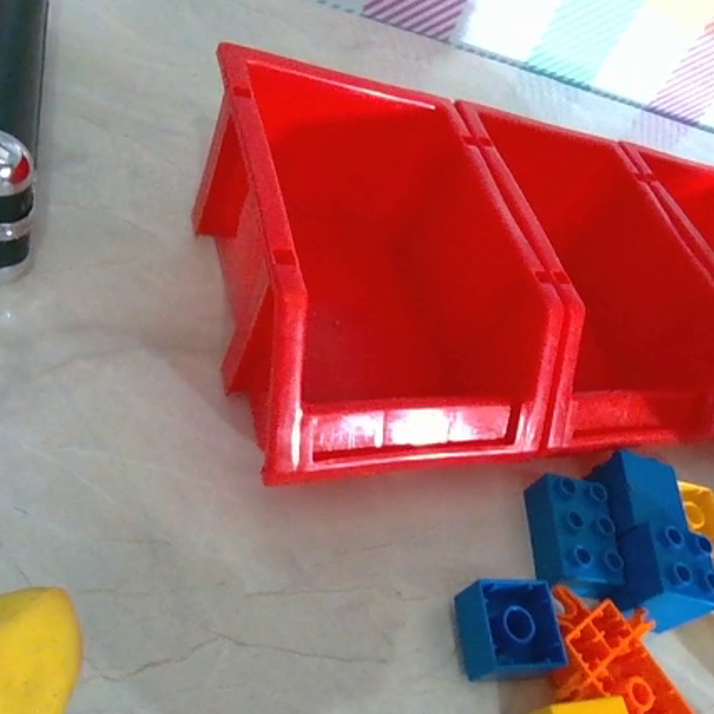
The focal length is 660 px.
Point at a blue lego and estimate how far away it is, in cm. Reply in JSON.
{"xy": [507, 622], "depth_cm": 24.5}
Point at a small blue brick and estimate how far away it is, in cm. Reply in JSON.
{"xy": [571, 527], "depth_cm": 27.6}
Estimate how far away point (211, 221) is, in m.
0.311
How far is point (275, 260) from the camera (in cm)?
21.8
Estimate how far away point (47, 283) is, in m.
0.265
